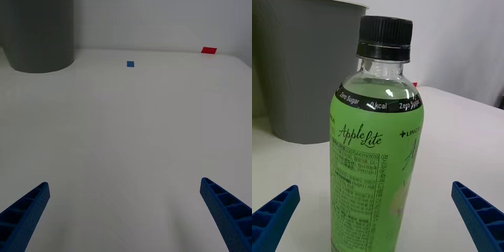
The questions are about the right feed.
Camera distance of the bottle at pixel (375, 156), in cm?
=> 12
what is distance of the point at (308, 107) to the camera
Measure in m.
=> 0.34
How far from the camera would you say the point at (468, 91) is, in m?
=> 1.09
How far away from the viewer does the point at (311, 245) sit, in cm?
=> 20
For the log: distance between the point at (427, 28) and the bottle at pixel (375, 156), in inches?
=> 28
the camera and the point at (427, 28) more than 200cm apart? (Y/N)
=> N
